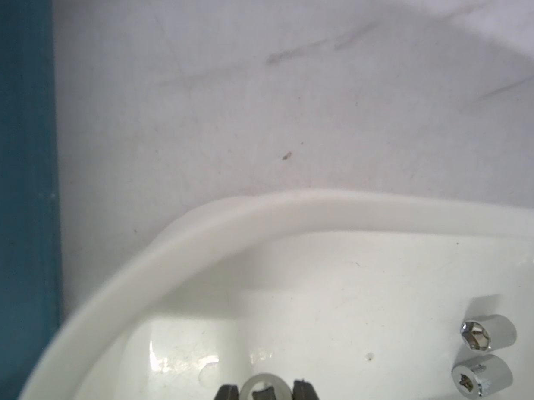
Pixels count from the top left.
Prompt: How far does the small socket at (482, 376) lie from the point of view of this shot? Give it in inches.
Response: The small socket at (482, 376) has a depth from the camera of 6.2 in.

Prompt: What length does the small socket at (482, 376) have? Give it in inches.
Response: The actual length of the small socket at (482, 376) is close to 1.1 in.

